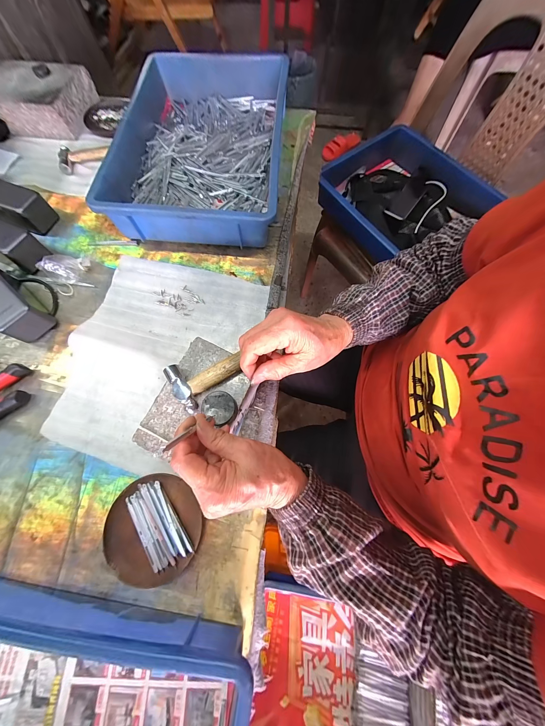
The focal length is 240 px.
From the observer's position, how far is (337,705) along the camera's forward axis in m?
0.448

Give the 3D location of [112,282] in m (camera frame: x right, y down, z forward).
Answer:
(-0.275, -0.138, 0.411)

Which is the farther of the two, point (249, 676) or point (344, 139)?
point (344, 139)

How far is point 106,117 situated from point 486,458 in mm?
914

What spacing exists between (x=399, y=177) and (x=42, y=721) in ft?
3.602

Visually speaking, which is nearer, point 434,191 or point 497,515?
point 497,515

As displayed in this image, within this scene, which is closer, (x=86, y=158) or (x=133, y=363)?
(x=133, y=363)

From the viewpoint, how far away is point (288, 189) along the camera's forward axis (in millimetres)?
482

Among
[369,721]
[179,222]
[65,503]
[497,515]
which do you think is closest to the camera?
[497,515]

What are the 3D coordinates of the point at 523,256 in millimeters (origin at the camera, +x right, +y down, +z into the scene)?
(188, -80, 179)

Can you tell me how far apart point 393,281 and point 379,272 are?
33 millimetres

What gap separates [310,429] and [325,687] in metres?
0.490

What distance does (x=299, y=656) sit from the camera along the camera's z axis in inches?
18.53

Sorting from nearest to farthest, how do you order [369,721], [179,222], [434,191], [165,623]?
1. [165,623]
2. [179,222]
3. [369,721]
4. [434,191]

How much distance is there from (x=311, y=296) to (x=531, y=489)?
3.166 feet

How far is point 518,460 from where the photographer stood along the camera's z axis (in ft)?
0.558

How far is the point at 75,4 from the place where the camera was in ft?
3.499

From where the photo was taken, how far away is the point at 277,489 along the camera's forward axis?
204 millimetres

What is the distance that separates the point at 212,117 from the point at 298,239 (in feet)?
2.260

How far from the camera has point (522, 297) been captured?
173 millimetres

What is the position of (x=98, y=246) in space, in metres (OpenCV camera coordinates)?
(-0.317, -0.213, 0.438)

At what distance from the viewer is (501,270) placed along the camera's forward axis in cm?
19.3

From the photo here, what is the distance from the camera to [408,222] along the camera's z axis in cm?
59.8
